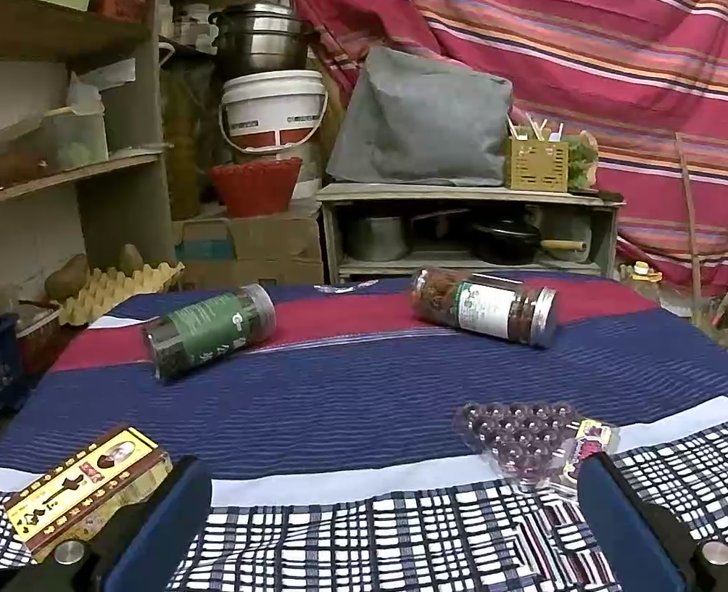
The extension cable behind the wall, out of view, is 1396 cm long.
So how much further back is point (334, 420) than point (519, 521), then? Around 0.105 m
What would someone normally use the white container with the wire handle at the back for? It is a bucket, normally used for holding or carrying liquids or other materials.
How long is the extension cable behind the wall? The extension cable behind the wall is 1396 cm long.
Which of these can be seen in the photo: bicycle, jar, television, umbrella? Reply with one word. Jar
Please report the distance between the lens and the tablecloth at (363, 569). Around 0.197 m
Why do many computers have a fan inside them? A fan moves air through the computer to keep its parts from overheating.
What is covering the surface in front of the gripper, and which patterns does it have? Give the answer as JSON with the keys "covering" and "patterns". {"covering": "cloth", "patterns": ["stripes", "checks"]}
